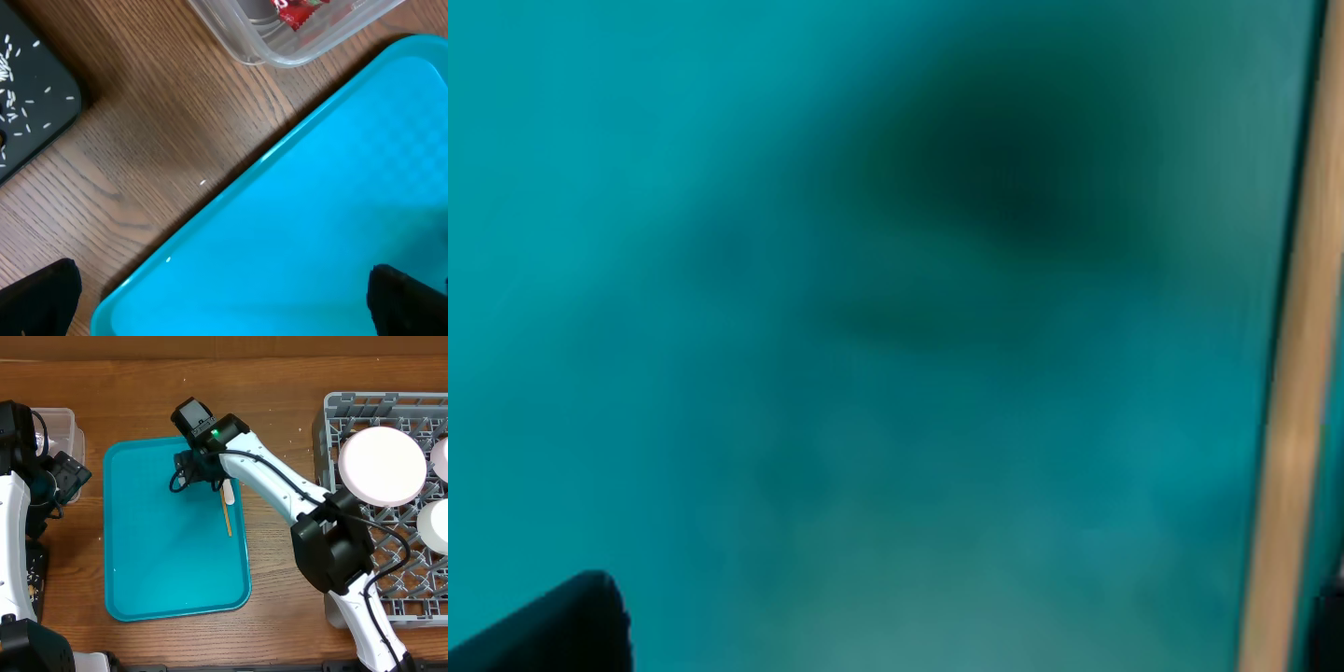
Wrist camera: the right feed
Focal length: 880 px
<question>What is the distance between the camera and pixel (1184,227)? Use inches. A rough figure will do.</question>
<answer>5 inches</answer>
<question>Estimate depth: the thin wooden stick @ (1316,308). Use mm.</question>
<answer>117 millimeters</answer>
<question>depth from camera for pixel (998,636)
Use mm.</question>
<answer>142 millimeters</answer>
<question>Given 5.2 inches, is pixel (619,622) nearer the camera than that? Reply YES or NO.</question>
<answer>YES</answer>
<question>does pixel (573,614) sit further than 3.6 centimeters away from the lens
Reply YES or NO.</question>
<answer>YES</answer>
